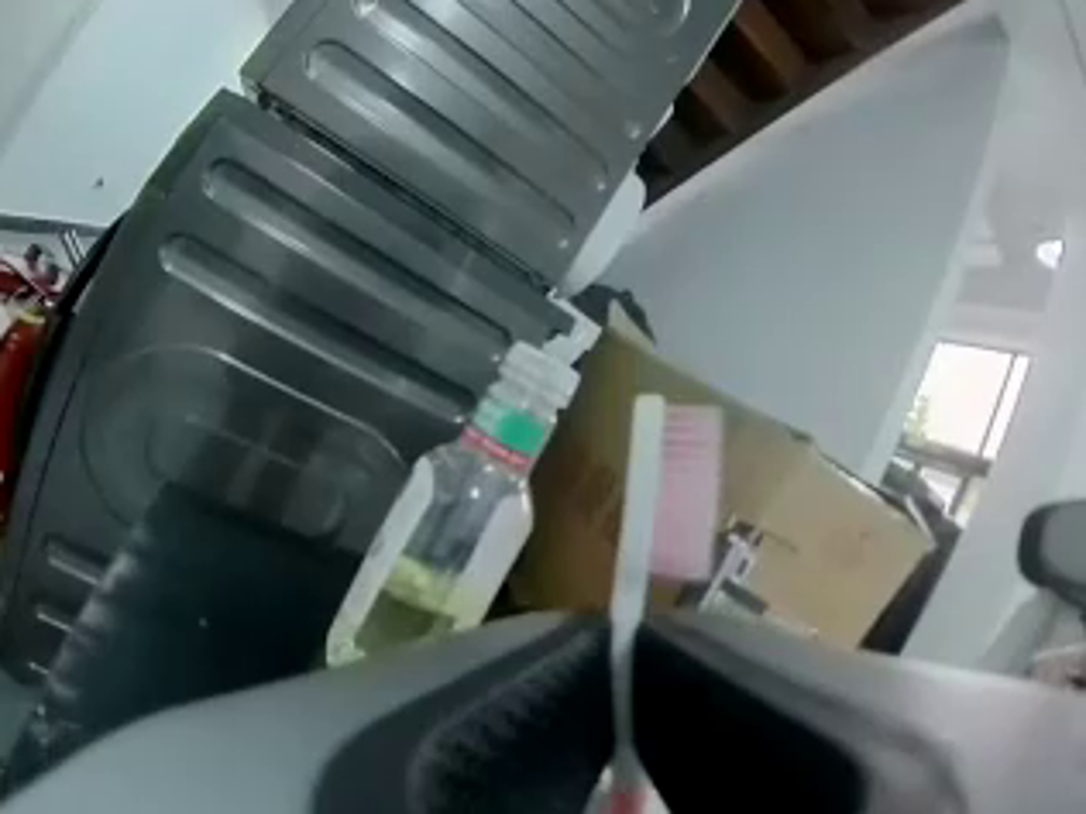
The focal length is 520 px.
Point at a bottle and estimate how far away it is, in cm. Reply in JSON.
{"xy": [455, 527], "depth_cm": 24.8}
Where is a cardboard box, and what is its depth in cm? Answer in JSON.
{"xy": [823, 551], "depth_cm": 65.4}
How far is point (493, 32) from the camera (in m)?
0.58
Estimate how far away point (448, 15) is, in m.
0.55
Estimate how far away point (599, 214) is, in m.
0.70
